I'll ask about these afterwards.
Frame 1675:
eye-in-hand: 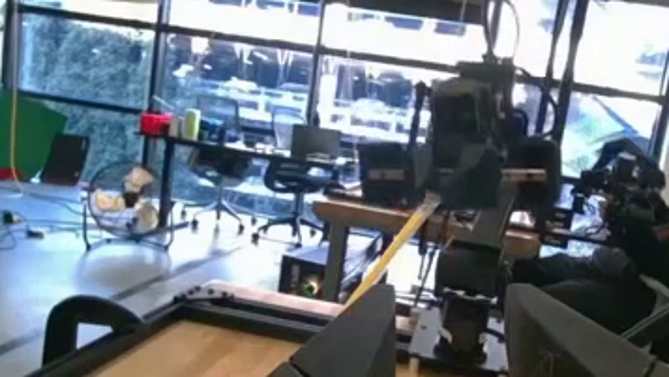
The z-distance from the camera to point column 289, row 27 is 4.6 m.
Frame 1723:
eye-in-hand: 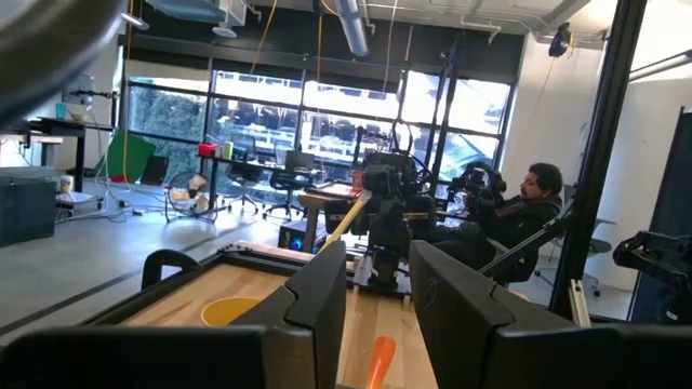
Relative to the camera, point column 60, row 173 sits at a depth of 3.6 m.
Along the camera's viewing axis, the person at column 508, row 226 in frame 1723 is 2.1 m out.
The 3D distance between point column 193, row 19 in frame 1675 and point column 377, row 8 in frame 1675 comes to 1.4 m.
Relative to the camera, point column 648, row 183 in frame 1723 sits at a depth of 3.2 m.
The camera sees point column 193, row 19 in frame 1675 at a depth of 4.8 m.
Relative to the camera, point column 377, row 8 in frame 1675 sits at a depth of 4.5 m.
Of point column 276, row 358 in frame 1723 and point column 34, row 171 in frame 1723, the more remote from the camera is point column 34, row 171 in frame 1723.
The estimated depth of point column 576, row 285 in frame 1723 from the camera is 0.7 m.
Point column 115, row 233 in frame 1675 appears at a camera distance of 4.6 m.
